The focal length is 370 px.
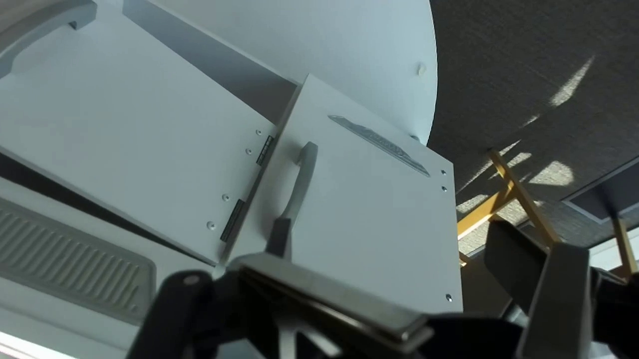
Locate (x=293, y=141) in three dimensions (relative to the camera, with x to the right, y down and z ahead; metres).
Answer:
(-0.030, -0.043, 0.395)

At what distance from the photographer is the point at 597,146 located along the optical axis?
1.321 meters

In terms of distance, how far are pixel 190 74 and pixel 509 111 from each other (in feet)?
4.054

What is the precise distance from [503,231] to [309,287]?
8.5cm

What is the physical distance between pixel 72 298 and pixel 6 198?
0.277 feet

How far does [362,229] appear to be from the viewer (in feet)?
1.232

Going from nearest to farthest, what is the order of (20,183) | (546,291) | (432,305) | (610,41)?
(546,291)
(20,183)
(432,305)
(610,41)

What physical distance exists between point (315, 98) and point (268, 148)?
0.106m

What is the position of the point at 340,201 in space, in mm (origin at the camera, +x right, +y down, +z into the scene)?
(20, 21, 383)

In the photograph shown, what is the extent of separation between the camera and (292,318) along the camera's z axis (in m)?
0.095

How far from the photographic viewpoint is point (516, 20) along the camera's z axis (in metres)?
1.094

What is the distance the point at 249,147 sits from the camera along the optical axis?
371mm

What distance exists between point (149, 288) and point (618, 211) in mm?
1780

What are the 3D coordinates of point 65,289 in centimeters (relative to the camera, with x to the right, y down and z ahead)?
(-16.5, 7.0, 23.7)

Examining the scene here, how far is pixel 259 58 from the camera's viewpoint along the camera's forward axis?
554 millimetres

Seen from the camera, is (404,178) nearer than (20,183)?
No

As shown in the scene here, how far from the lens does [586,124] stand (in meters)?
1.274

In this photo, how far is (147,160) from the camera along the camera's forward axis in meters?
0.298

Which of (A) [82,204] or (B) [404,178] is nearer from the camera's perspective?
(A) [82,204]

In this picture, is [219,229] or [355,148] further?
[355,148]

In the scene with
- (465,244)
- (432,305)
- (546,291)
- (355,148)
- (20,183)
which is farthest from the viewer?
(465,244)

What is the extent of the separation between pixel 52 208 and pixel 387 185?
1.049 ft

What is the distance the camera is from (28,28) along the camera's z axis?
269 millimetres
